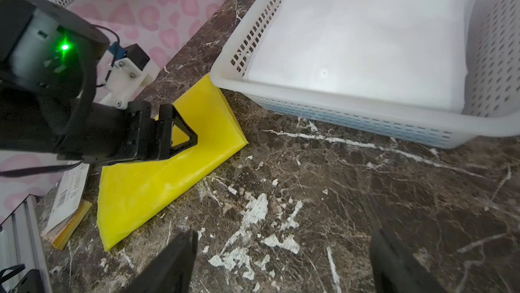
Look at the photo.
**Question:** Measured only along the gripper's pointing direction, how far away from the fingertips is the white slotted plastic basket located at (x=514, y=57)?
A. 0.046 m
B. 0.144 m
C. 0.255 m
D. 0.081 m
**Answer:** B.

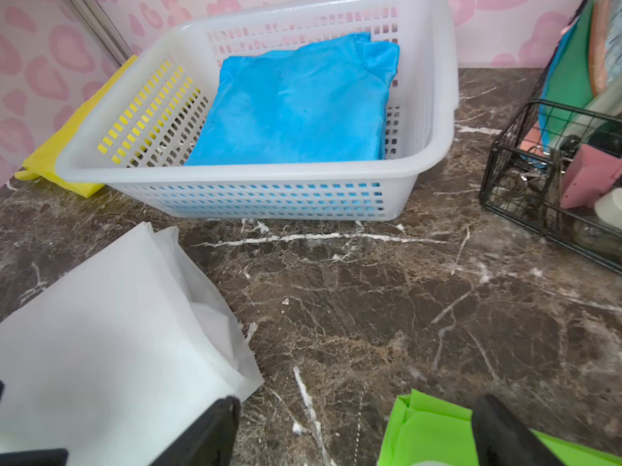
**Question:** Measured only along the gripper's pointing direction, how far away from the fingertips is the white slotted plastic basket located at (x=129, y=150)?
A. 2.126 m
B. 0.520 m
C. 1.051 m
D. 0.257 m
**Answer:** D.

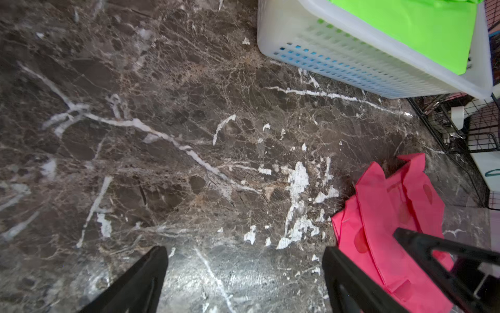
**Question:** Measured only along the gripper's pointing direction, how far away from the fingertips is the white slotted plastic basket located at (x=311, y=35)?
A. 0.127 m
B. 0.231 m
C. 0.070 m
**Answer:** A.

